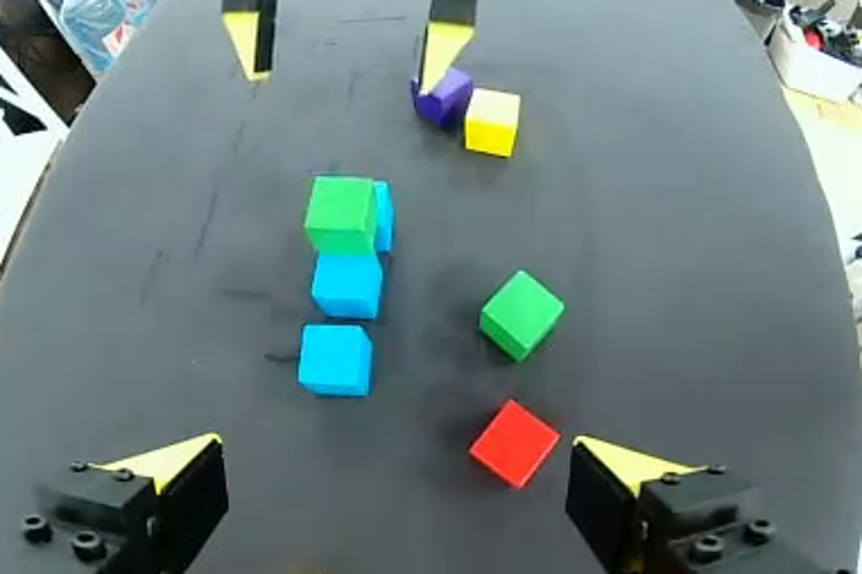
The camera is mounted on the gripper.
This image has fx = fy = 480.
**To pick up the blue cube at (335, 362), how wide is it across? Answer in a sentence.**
My estimate is 3.5 cm.

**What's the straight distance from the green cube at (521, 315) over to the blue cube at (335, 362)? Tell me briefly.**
Roughly 9.3 cm.

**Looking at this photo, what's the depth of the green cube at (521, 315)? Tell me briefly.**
Roughly 22.6 cm from the viewpoint.

